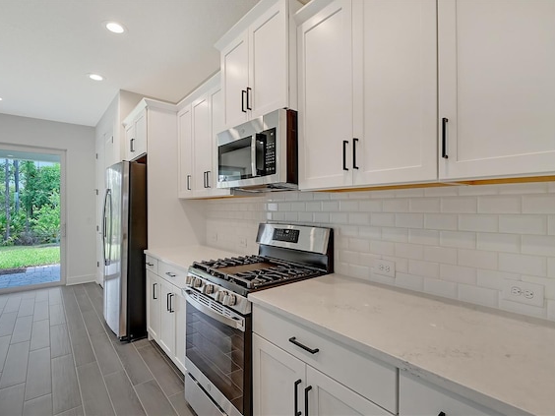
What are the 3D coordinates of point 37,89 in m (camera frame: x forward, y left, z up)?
(3.68, 2.98, 1.47)

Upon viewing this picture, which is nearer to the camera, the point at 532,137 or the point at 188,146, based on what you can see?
the point at 532,137

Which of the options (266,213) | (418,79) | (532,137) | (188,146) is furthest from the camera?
(188,146)

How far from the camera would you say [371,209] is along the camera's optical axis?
1671mm

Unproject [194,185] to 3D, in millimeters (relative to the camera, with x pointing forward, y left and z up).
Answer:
(2954, 842, 231)

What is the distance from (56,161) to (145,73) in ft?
10.4

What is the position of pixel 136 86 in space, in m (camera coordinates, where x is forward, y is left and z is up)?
(3.49, 1.68, 1.46)

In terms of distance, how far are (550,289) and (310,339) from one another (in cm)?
94

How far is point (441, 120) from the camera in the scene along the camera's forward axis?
42.2 inches

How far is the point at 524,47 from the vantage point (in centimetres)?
89

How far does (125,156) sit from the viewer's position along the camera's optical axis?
11.9 ft

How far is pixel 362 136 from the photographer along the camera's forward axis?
1.35m

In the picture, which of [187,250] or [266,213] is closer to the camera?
[266,213]

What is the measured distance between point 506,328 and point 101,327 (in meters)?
3.76

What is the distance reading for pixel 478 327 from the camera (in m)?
1.02

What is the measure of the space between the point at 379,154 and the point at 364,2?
72 centimetres

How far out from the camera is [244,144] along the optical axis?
6.35 ft

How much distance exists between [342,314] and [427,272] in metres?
0.55

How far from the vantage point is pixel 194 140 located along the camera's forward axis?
9.64ft

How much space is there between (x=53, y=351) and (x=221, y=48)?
3147 millimetres

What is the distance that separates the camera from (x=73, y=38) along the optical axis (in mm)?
2551

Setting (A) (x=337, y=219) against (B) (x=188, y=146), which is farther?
(B) (x=188, y=146)

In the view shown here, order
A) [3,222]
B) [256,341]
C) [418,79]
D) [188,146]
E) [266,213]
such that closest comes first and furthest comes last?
[418,79] → [256,341] → [266,213] → [188,146] → [3,222]
